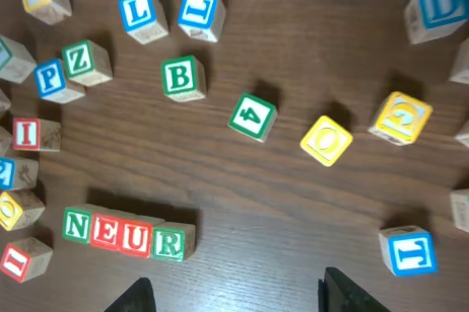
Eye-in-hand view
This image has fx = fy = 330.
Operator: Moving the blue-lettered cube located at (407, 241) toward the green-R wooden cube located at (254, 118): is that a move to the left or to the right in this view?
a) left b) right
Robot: a
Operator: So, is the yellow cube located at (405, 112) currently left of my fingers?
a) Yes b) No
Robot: b
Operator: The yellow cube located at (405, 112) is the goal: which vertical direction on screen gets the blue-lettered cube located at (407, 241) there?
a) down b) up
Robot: b
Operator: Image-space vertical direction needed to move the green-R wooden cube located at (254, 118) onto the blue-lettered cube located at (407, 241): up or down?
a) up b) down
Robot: b
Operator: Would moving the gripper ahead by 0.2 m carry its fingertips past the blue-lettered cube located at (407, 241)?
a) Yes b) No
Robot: a
